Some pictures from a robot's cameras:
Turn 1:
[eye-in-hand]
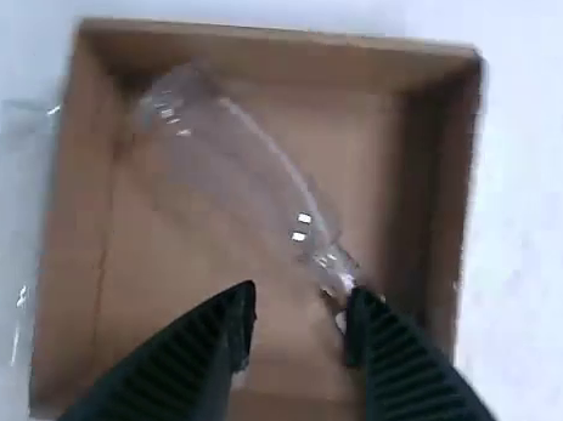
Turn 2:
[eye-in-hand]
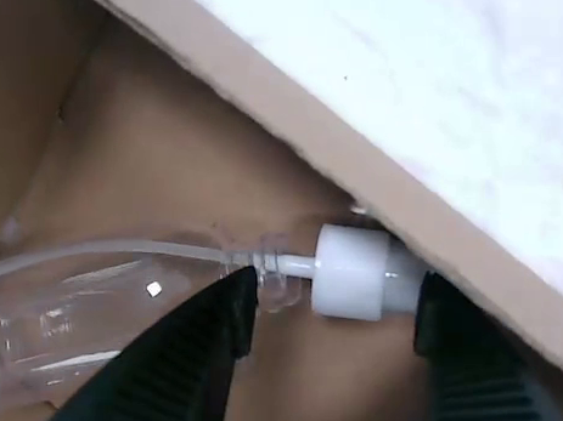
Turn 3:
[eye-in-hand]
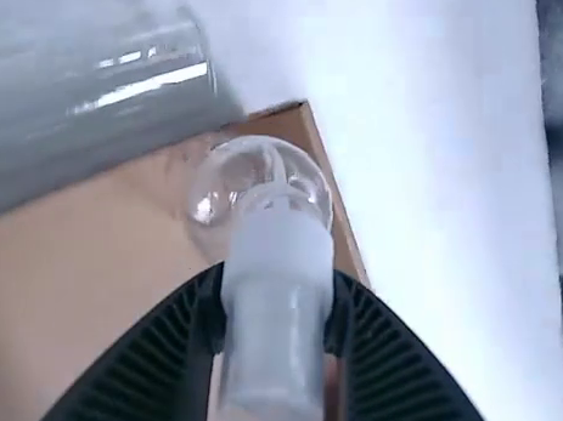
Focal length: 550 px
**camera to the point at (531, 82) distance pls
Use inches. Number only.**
12.4

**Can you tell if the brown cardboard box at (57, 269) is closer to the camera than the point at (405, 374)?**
no

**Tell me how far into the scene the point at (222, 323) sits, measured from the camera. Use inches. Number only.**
4.7

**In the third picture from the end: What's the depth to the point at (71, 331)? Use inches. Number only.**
9.4

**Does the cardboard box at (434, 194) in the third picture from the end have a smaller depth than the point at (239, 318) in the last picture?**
no

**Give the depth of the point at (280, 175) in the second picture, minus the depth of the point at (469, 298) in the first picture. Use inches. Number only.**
-3.5

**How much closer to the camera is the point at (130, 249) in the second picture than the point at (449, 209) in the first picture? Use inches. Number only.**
2.3

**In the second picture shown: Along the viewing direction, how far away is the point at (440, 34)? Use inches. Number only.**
5.0

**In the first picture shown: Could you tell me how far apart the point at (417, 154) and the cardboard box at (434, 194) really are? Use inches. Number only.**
0.8

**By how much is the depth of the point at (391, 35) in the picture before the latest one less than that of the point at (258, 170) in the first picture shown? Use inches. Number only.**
4.9

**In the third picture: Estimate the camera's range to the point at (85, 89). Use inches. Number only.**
8.3

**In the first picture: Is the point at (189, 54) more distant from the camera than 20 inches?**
no

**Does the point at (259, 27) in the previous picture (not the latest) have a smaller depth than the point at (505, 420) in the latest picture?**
yes

